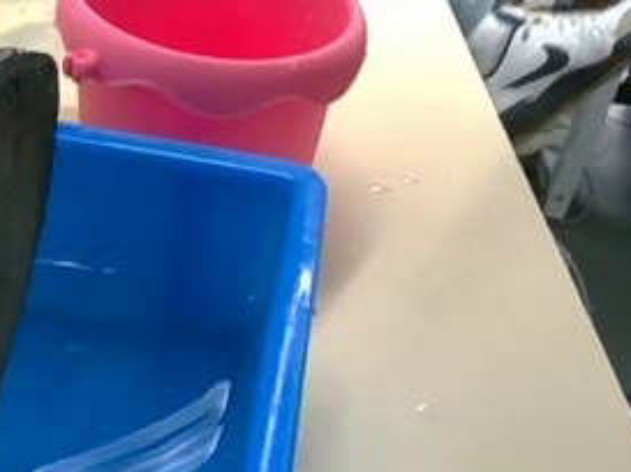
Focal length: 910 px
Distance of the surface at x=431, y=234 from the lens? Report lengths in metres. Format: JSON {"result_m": 0.402}
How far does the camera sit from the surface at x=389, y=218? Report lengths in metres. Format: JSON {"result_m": 0.405}
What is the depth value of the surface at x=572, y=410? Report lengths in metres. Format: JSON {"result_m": 0.334}
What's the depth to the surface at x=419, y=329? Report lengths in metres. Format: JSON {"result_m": 0.355}
